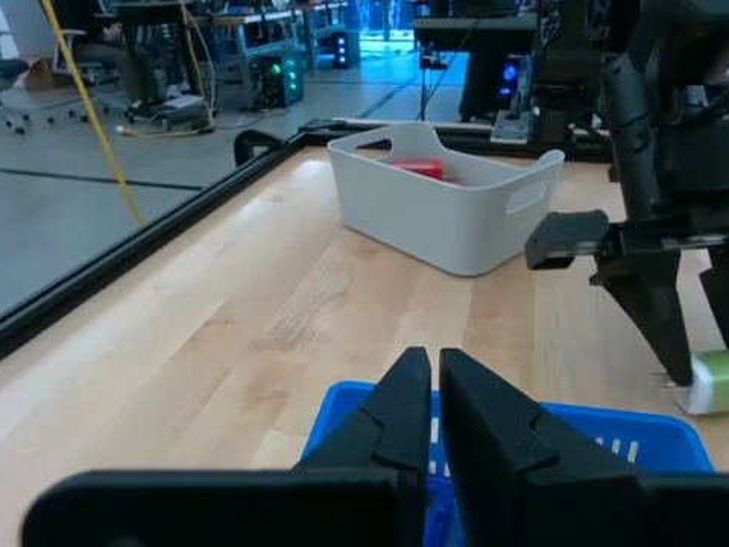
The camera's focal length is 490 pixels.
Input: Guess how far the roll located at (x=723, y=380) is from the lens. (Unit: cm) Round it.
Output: 26 cm
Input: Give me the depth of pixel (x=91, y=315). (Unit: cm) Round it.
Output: 39 cm
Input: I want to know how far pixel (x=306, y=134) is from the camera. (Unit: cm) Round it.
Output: 77 cm
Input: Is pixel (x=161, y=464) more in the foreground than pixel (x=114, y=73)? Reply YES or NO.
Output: YES
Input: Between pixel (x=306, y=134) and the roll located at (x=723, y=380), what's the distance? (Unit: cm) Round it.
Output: 64 cm
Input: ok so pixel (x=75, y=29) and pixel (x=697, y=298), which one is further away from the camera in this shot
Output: Pixel (x=75, y=29)
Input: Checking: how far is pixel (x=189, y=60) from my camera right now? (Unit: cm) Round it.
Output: 458 cm
